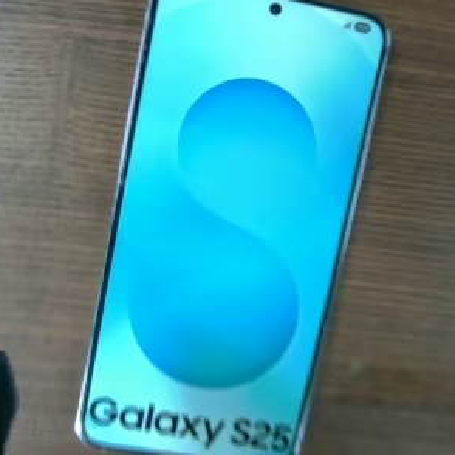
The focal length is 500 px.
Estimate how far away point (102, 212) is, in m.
0.153
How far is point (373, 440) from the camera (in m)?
0.171
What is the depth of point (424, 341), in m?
0.169
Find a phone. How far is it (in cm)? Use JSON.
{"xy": [260, 70], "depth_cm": 14.6}
